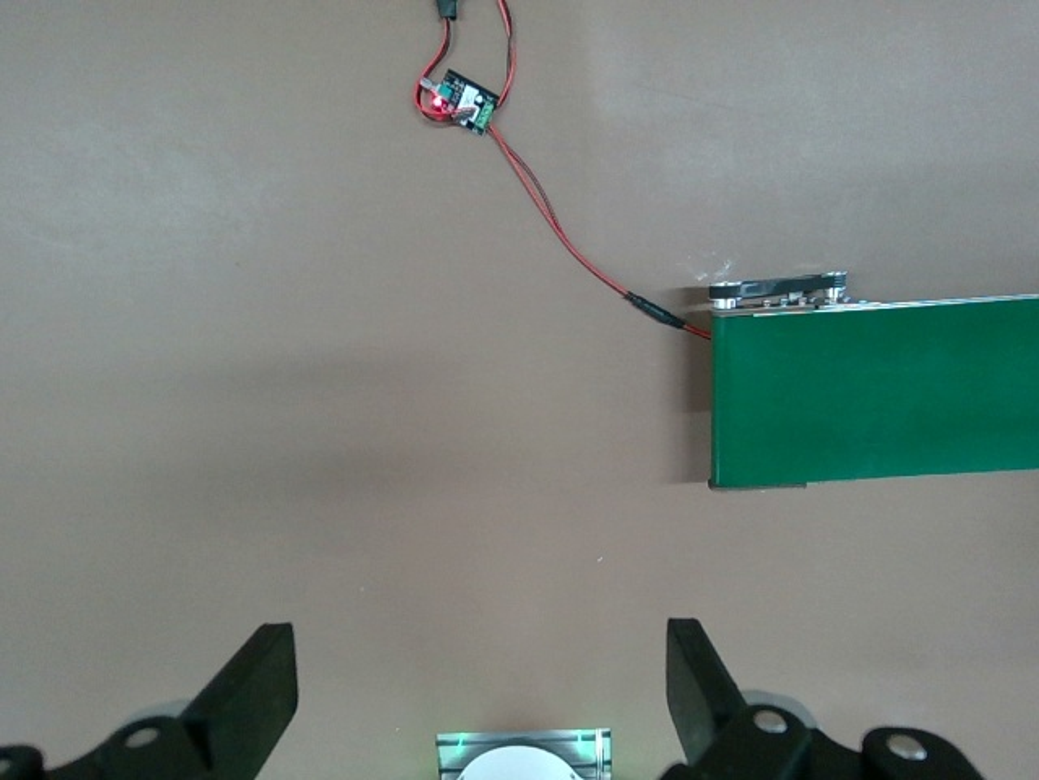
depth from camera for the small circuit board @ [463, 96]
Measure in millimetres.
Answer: About 526 mm.
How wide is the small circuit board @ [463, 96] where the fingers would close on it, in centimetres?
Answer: About 3.3 cm.
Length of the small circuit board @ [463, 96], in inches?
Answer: About 2.1 in.
